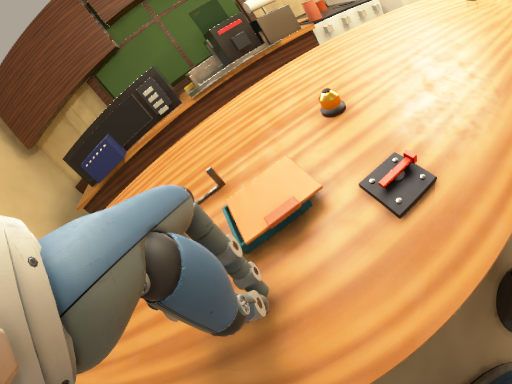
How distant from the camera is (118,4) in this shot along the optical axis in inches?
46.94

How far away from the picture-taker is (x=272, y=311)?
245 millimetres

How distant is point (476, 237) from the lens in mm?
162

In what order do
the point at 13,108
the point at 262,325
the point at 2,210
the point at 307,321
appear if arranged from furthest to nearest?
the point at 13,108, the point at 2,210, the point at 262,325, the point at 307,321

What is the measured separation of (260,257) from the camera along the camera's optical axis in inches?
12.07

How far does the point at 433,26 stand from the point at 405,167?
78.2 centimetres

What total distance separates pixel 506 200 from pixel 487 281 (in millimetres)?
1055

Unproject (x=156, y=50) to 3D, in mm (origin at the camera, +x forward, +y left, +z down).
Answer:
(1723, 939, -1335)

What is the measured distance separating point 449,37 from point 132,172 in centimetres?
185.3

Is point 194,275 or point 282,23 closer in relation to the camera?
point 194,275

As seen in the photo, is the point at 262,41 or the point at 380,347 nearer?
the point at 380,347

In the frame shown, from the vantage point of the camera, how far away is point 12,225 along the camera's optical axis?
0.05m

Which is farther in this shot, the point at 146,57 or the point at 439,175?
the point at 146,57

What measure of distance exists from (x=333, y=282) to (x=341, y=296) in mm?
20

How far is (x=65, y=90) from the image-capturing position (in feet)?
4.52

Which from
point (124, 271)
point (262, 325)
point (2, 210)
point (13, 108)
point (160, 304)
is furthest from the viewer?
point (13, 108)

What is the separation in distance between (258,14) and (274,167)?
8.064 feet

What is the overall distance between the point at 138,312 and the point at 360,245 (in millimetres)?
396

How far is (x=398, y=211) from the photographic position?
9.16 inches

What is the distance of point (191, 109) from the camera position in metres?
1.40

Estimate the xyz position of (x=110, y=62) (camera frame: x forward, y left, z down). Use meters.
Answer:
(1.601, 1.372, -1.222)

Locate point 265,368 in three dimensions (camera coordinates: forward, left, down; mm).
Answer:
(199, -10, 194)

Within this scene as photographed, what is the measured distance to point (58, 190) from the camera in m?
1.85
